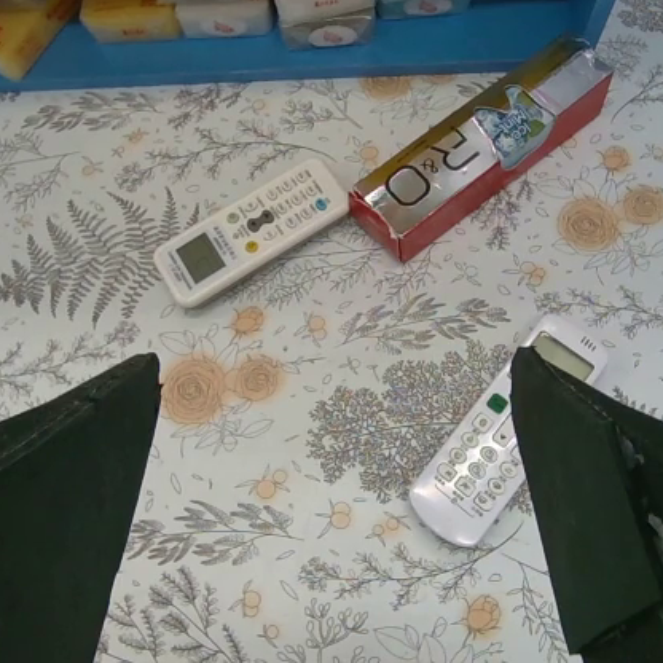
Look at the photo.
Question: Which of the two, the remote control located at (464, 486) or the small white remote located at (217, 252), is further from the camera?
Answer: Out of the remote control located at (464, 486) and the small white remote located at (217, 252), the one further from the camera is the small white remote.

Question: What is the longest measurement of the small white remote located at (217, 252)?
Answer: Taking its longest dimension, the small white remote located at (217, 252) measures about 12.8 cm.

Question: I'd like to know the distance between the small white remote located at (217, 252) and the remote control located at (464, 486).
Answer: The segment joining the small white remote located at (217, 252) and the remote control located at (464, 486) has a length of 20.7 cm.

